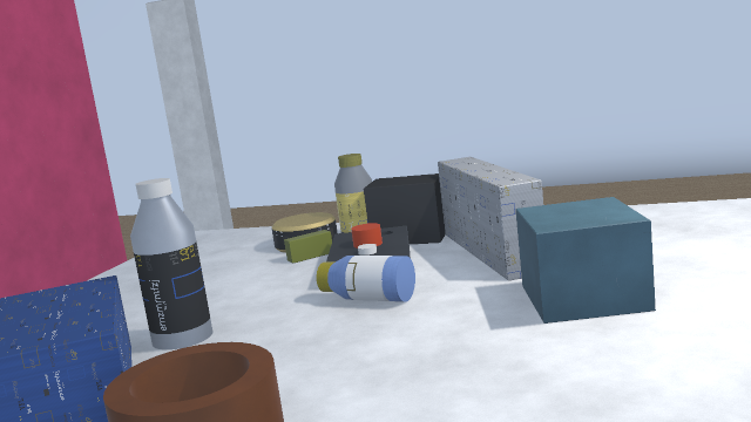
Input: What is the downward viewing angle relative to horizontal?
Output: Around 12°
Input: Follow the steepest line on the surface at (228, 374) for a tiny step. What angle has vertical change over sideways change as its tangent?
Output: Around 90°
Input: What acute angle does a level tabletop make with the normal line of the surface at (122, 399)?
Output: Around 90°
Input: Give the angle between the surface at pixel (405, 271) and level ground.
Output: Around 90°
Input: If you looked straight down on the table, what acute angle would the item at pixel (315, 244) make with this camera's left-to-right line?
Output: Around 29°
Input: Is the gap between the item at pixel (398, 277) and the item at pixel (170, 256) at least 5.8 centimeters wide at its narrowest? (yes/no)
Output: Yes
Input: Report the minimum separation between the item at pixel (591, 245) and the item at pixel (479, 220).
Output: Around 2.4 centimeters
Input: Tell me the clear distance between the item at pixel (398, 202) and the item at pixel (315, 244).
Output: Around 4.7 centimeters
